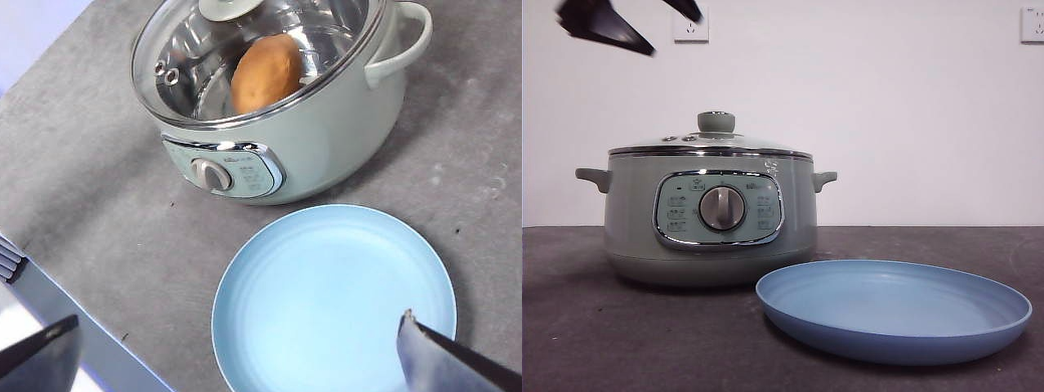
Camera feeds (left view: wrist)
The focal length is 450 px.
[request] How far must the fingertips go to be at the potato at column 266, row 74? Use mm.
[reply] Around 341 millimeters, I'd say.
